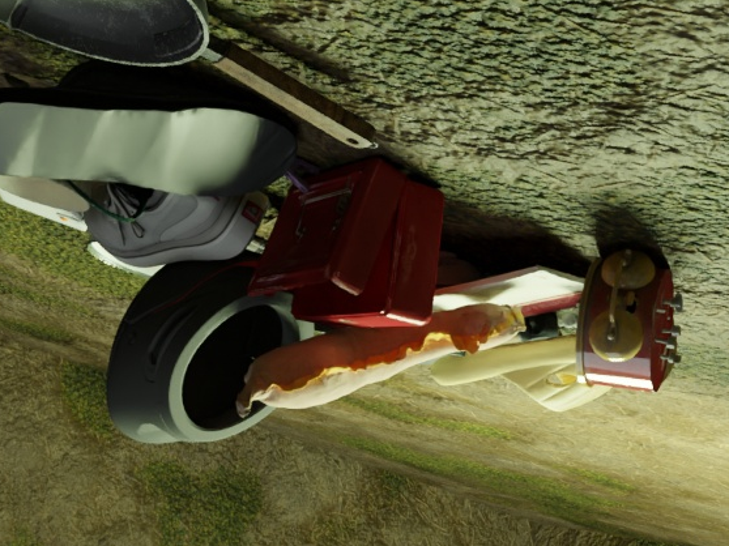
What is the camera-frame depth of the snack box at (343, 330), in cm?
124.6
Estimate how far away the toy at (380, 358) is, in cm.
109.9
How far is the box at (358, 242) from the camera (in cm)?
105.9
